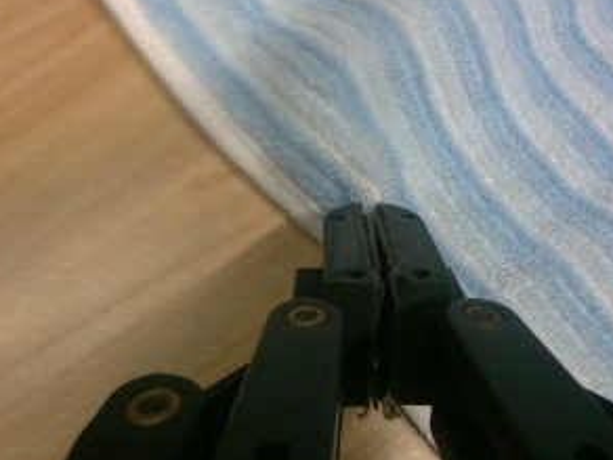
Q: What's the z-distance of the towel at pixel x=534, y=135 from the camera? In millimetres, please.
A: Depth: 128mm.
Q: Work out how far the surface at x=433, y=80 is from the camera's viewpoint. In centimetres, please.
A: About 13cm from the camera.
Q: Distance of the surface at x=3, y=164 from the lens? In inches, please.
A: Close to 5in.
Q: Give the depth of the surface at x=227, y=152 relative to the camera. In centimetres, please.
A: Estimated at 12cm.
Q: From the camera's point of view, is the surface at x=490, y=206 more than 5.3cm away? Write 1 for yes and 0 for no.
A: 1
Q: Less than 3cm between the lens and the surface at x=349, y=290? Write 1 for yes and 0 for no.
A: 0
